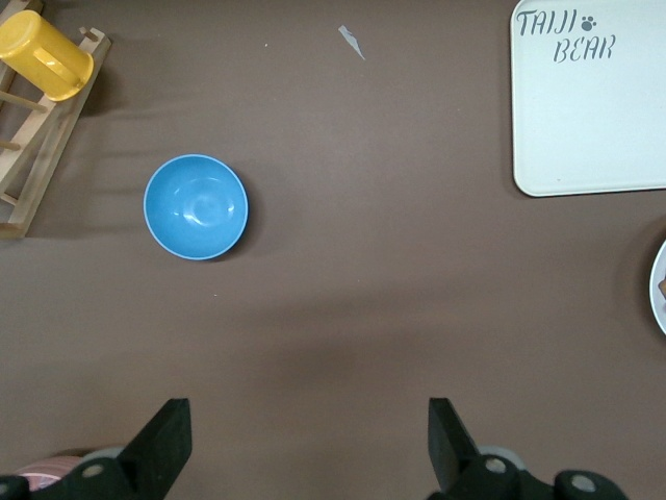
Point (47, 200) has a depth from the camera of 22.2 inches.
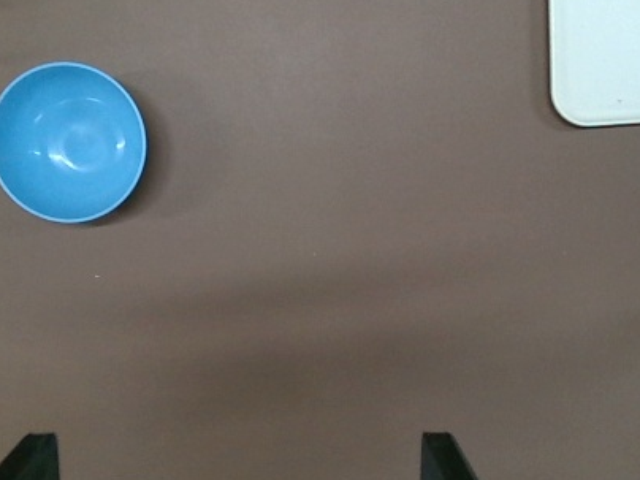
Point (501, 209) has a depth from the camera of 22.7 inches.
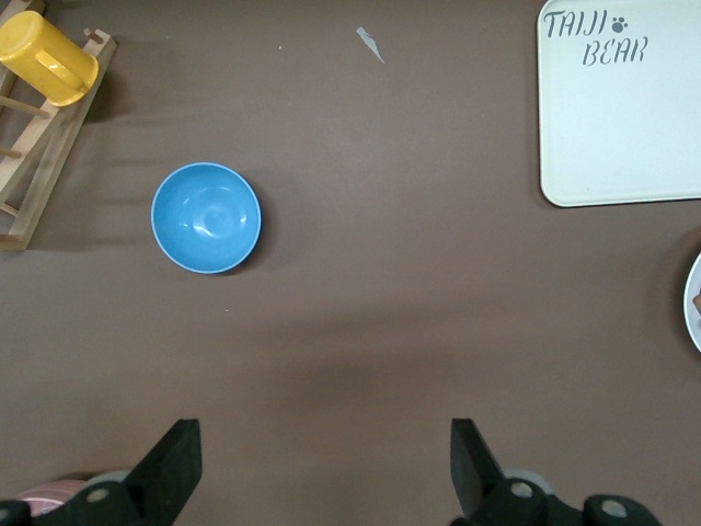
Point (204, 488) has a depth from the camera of 23.5 inches.
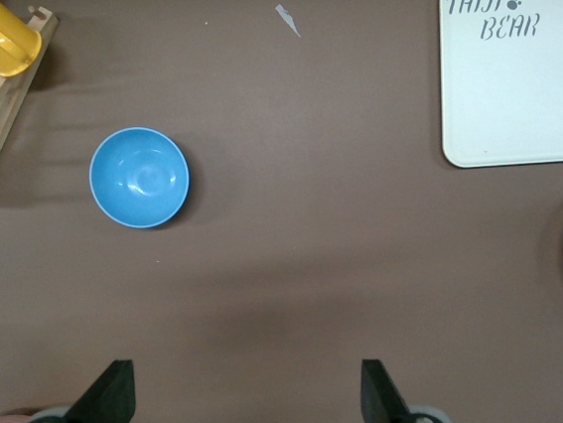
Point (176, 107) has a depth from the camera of 21.8 inches.
